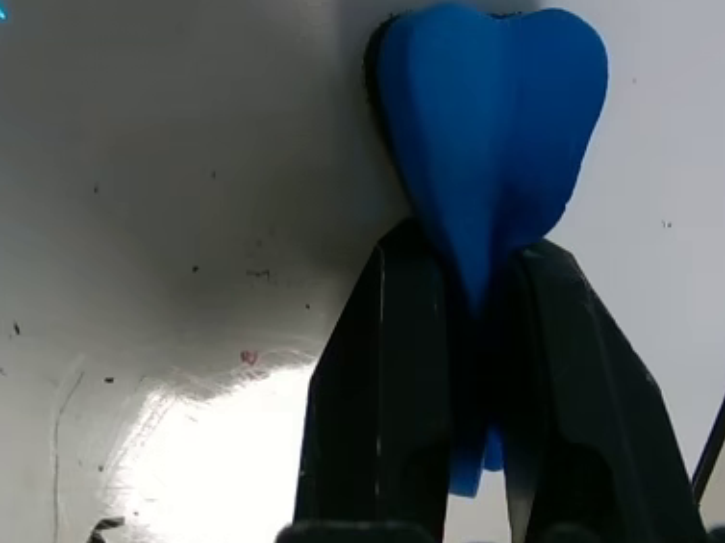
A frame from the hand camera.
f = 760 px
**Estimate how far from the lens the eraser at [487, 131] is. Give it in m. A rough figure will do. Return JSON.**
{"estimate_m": 0.11}

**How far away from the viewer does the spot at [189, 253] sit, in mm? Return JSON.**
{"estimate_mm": 122}

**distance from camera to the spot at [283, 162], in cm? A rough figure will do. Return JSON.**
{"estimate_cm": 12}

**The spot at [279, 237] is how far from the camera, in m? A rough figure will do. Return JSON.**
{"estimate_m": 0.13}

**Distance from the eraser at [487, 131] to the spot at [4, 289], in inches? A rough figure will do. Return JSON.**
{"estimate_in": 3}

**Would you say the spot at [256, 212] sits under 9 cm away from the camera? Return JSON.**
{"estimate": false}

